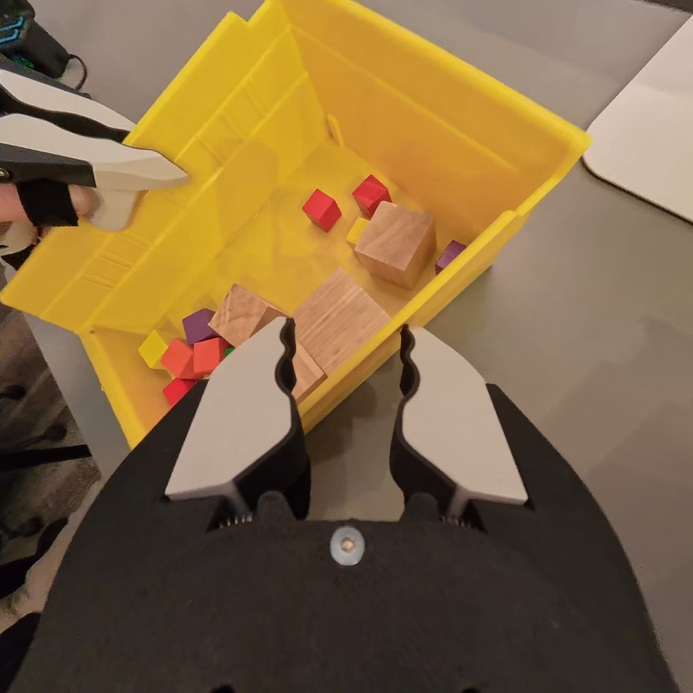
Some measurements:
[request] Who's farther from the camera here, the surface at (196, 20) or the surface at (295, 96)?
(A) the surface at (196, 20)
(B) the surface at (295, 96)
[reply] A
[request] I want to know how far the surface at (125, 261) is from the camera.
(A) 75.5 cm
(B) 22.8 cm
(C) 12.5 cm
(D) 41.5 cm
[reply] B
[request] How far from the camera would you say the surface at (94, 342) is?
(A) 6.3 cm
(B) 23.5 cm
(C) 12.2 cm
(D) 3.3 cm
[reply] B
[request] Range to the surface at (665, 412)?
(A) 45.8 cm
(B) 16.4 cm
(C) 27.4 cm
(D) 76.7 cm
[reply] B
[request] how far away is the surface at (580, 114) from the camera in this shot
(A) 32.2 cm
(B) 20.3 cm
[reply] B
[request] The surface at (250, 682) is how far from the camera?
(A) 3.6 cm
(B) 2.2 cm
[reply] A
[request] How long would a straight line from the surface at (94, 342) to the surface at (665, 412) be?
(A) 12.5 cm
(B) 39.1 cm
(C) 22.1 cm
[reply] B
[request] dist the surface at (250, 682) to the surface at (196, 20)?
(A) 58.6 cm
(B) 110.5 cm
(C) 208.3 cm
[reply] A
